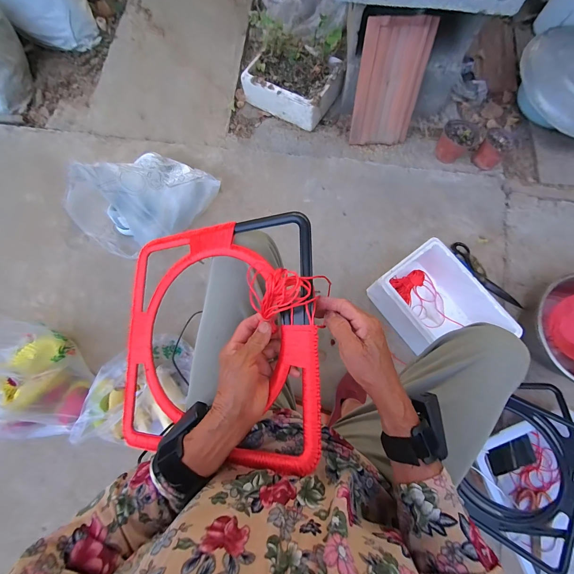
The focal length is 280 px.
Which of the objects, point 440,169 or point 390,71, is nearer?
point 390,71

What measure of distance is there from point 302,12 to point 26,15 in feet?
3.334

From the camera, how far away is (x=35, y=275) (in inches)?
37.09

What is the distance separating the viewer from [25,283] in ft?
3.108

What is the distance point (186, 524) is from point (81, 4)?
68.36 inches

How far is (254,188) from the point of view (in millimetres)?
980

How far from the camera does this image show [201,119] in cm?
105.7

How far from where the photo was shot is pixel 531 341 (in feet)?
2.699

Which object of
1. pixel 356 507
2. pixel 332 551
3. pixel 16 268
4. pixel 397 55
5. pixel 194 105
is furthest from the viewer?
pixel 194 105

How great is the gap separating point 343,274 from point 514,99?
105.6 centimetres

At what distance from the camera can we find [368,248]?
35.09 inches

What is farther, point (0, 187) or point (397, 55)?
point (0, 187)

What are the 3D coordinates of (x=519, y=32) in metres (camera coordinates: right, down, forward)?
(1.014, -1.105, 1.169)

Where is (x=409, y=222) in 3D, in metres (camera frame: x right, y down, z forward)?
(0.415, -0.218, 0.915)

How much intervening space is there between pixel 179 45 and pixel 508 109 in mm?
1377

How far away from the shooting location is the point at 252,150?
1024 mm

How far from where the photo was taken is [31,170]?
3.390ft

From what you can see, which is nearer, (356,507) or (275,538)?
(275,538)

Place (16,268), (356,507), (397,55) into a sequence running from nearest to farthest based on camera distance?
1. (356,507)
2. (397,55)
3. (16,268)

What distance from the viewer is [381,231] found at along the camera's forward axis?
90.8cm

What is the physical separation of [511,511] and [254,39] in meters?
1.800

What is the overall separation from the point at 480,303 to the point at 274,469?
727 millimetres

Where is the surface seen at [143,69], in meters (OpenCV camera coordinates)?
(-0.561, -0.858, 1.116)
